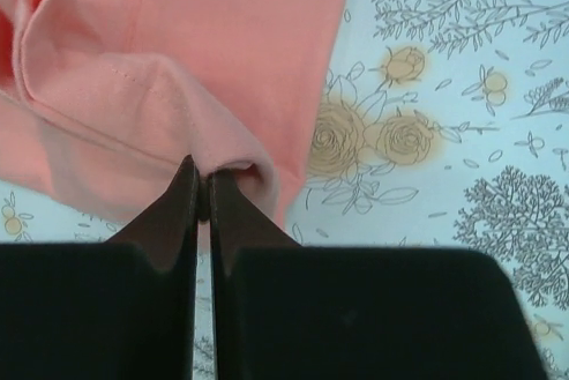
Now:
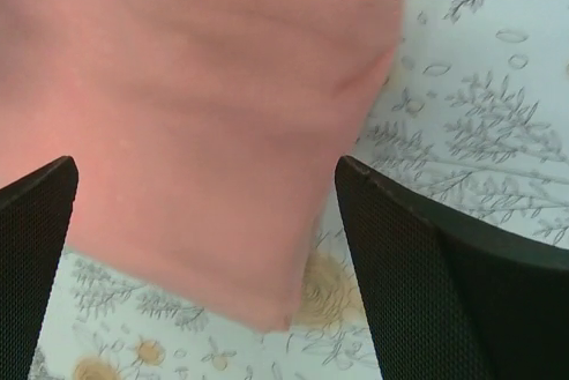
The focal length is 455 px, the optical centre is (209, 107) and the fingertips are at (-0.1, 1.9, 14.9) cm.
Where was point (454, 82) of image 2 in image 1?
out of view
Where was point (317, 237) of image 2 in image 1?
[328, 81]
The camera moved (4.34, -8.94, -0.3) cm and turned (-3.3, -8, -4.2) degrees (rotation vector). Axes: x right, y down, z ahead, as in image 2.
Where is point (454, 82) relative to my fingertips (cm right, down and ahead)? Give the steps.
In image 1: out of view, so can't triangulate
Depth by eye ≈ 20.4 cm
Right of the camera = (x - centre x) * depth / focal length = (454 - 209) * 20.4 / 455 = 11.0 cm
Down from the camera = (y - centre y) * depth / focal length = (82 - 107) * 20.4 / 455 = -1.1 cm
From the fingertips = (right, down, depth) - fingertips = (11.0, -1.1, 20.4) - (-0.1, 1.9, 14.9) = (11.1, -3.0, 5.5) cm
Between the fingers? no
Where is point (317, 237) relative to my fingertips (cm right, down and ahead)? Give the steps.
In image 1: (328, 81)
Lens distortion: small
Corrected for the turn = (328, 81) rotated by (3.3, 8, 4.2) degrees = (402, 64)
Parallax in y = 64 - 237 = -173 px
Pixels from centre = 64 - 107 = -43 px
Depth = (focal length * move down - pixels from centre * move ahead) / parallax = (455 * (-8.94) - (-43) * (-0.3)) / (-173) = (-4067.7 - 12.9) / (-173) = -4080.6 / (-173) = 23.6 cm
Right of the camera = (x - centre x) * depth / focal length = (317 - 209) * 23.6 / 455 = 5.6 cm
Down from the camera = (y - centre y) * depth / focal length = (237 - 107) * 23.6 / 455 = 6.7 cm
From the fingertips = (right, down, depth) - fingertips = (5.6, 6.7, 23.6) - (-0.1, 1.9, 14.9) = (5.7, 4.8, 8.7) cm
Between the fingers? no
